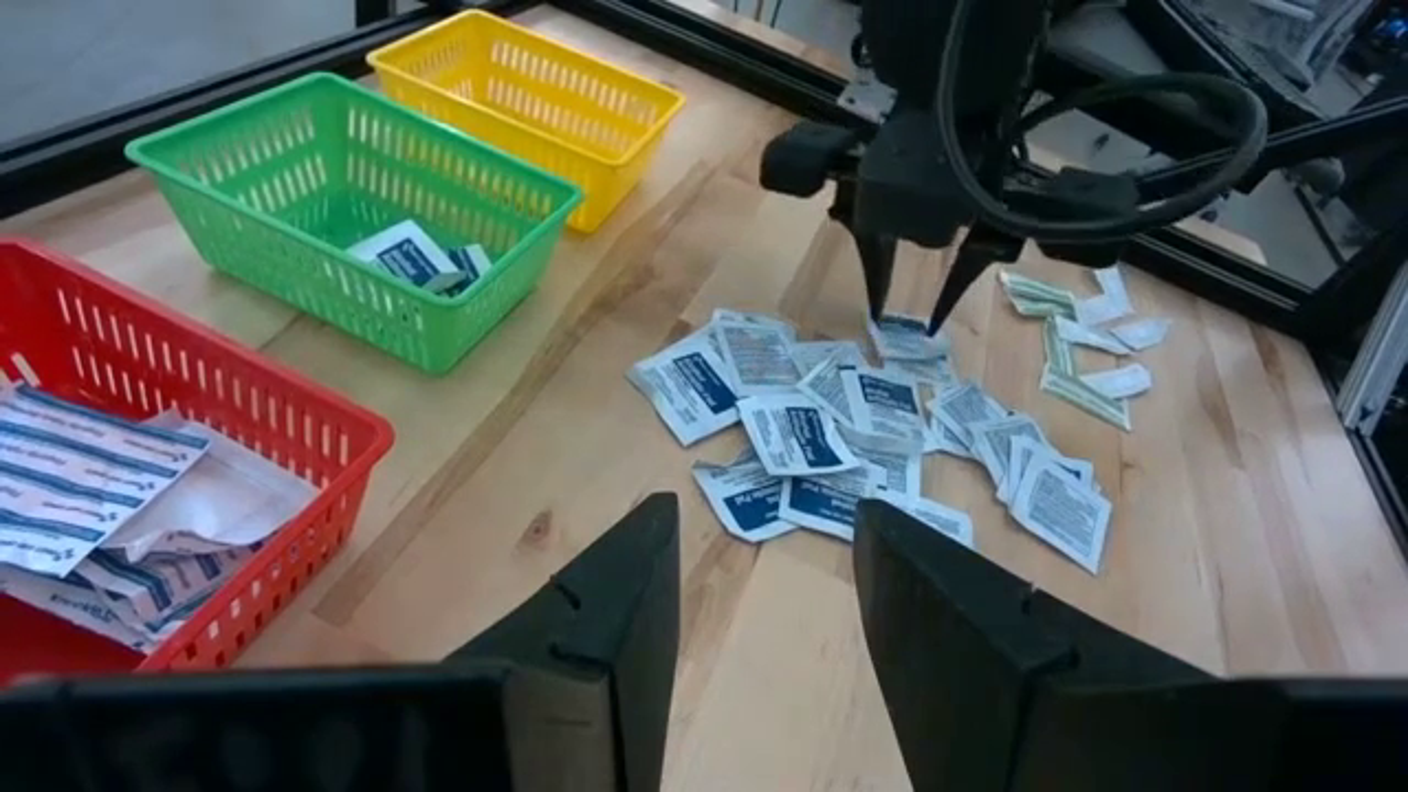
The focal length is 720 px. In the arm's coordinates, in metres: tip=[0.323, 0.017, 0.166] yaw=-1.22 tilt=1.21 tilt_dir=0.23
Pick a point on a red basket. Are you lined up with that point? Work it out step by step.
Red basket: pixel (100, 344)
Where the gripper would land, going straight down: below the image
Error right in the image ≈ -0.194 m
Error up in the image ≈ 0.126 m
Image right, in the arm's axes = (cos(yaw), sin(yaw)) = (cos(-1.22), sin(-1.22)) = (0.344, -0.939)
Image up, in the arm's axes = (-sin(yaw), cos(yaw)) = (0.939, 0.344)
Move = error right · image right + error up · image up = -0.194 · (0.344, -0.939) + 0.126 · (0.939, 0.344) = (0.052, 0.226) m
Target = tip + move = (0.323, 0.017) + (0.052, 0.226) = (0.375, 0.243) m
Distance to move = √(0.052² + 0.226²) = 0.232 m
Lined up (within 0.02 m)? 0.232 ≥ 0.02, so no
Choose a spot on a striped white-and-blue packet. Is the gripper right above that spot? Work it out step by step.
Striped white-and-blue packet: pixel (91, 463)
Where the gripper would land, going straight down: below the image
Error right in the image ≈ -0.171 m
Error up in the image ≈ 0.081 m
Image right, in the arm's axes = (cos(yaw), sin(yaw)) = (cos(-1.22), sin(-1.22)) = (0.344, -0.939)
Image up, in the arm's axes = (-sin(yaw), cos(yaw)) = (0.939, 0.344)
Move = error right · image right + error up · image up = -0.171 · (0.344, -0.939) + 0.081 · (0.939, 0.344) = (0.017, 0.188) m
Target = tip + move = (0.323, 0.017) + (0.017, 0.188) = (0.340, 0.205) m
Distance to move = √(0.017² + 0.188²) = 0.189 m
Lined up (within 0.02 m)? 0.189 ≥ 0.02, so no
